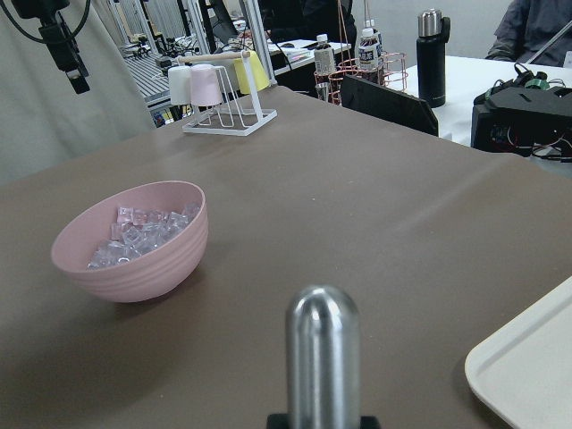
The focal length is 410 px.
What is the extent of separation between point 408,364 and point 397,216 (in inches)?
9.45

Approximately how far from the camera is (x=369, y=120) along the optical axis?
890 millimetres

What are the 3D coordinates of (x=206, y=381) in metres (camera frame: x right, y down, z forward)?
(-0.080, 0.168, 0.412)

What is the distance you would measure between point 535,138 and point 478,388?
624mm

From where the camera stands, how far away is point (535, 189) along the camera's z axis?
55.6 cm

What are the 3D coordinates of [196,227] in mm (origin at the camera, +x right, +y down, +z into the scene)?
(-109, 17, 497)

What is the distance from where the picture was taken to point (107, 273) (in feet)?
1.479

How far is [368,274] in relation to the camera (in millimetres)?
488

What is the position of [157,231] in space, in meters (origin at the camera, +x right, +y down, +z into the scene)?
(-0.171, 0.024, 0.546)

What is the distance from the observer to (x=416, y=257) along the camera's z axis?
0.496 meters

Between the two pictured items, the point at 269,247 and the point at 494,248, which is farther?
the point at 269,247

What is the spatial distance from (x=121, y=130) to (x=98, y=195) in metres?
0.883

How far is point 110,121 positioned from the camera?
5.356 feet

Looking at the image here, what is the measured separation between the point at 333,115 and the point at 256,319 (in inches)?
24.32

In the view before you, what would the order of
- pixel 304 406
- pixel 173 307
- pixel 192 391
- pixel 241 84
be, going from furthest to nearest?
pixel 241 84
pixel 173 307
pixel 192 391
pixel 304 406

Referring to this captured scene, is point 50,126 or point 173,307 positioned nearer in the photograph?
point 173,307

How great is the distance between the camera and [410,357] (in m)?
0.384

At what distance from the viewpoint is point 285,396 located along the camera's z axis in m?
0.379

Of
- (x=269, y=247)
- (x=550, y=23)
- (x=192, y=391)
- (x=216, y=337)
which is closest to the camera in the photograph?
(x=192, y=391)

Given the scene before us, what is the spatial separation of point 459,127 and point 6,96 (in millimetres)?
1460

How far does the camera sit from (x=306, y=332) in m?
0.104

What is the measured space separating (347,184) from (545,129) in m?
0.390

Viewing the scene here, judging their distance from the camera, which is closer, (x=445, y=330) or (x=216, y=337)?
(x=445, y=330)
